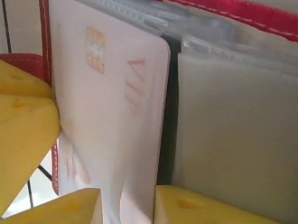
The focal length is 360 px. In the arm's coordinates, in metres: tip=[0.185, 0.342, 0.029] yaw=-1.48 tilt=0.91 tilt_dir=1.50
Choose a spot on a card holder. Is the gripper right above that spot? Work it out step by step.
Card holder: pixel (265, 14)
Going straight down, the gripper lands at: (142, 197)
Offset right in the picture ≈ 0.024 m
Offset up in the picture ≈ 0.051 m
Picture right, in the arm's axes = (cos(yaw), sin(yaw)) = (cos(-1.48), sin(-1.48)) = (0.091, -0.996)
Picture up, in the arm's axes = (-sin(yaw), cos(yaw)) = (0.996, 0.091)
Move = offset right × picture right + offset up × picture up = 0.024 × (0.091, -0.996) + 0.051 × (0.996, 0.091) = (0.053, -0.019) m
Goal = tip + move = (0.185, 0.342) + (0.053, -0.019) = (0.238, 0.323) m
Length of the move = √(0.053² + (-0.019)²) = 0.056 m
Lined up (within 0.02 m)? 0.056 ≥ 0.02, so no
